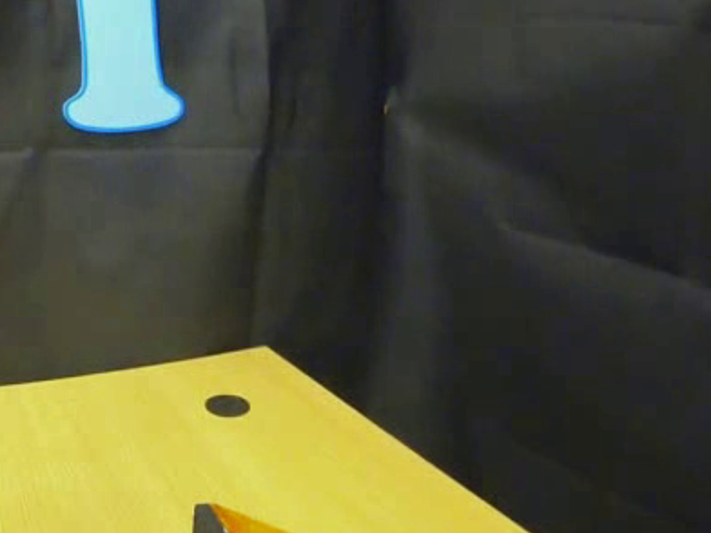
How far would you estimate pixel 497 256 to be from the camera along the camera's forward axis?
964mm

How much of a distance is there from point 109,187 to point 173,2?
31.4 cm

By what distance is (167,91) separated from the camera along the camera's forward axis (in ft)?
2.49

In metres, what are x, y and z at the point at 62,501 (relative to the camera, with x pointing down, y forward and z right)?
(0.224, 0.417, -0.224)

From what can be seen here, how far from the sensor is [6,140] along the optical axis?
628 mm

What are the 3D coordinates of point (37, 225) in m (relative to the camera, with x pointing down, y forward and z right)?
(-0.064, 0.675, -0.395)

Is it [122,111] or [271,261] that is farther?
[271,261]

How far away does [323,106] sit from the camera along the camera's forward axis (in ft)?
3.08

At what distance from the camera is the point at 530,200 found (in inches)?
35.88

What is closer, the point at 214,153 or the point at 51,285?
the point at 51,285

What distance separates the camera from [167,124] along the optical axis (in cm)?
76.8

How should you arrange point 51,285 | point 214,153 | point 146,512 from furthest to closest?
1. point 214,153
2. point 51,285
3. point 146,512

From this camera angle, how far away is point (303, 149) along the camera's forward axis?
92.7 centimetres

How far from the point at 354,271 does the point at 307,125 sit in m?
0.29

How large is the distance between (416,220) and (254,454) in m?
0.60

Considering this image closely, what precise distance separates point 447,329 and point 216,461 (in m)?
0.60

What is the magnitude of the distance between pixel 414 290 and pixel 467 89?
0.40m

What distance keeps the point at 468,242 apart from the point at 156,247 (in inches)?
20.06

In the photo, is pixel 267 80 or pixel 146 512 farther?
pixel 267 80

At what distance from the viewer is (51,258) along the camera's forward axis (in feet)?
2.29

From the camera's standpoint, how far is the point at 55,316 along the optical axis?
28.19 inches

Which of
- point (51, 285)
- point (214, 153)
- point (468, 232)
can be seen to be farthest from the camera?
point (468, 232)

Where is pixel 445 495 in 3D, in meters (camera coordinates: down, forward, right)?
(0.234, 0.542, 0.109)
